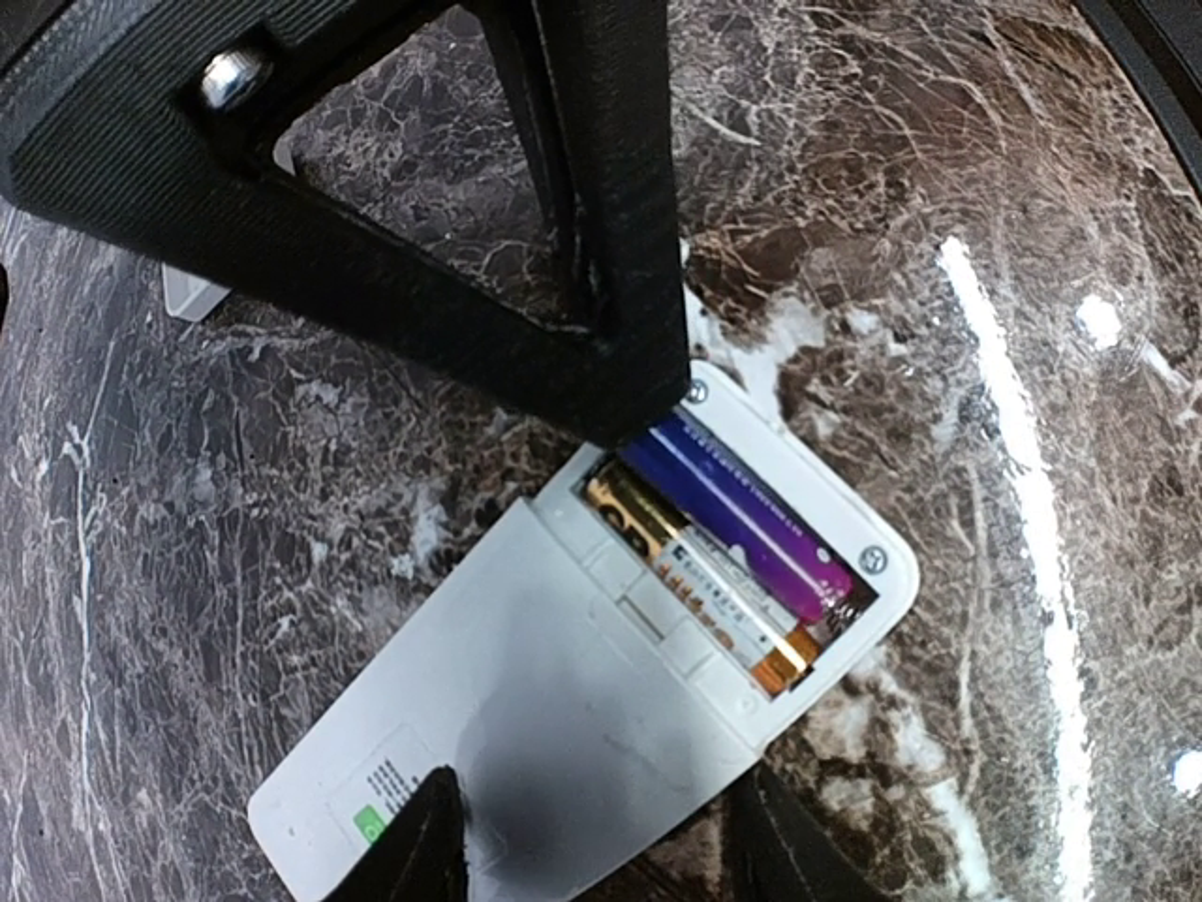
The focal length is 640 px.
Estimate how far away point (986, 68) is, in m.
0.097
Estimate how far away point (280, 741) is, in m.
0.133
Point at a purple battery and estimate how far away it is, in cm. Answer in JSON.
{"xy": [678, 455], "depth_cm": 9.3}
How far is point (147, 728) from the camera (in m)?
0.155
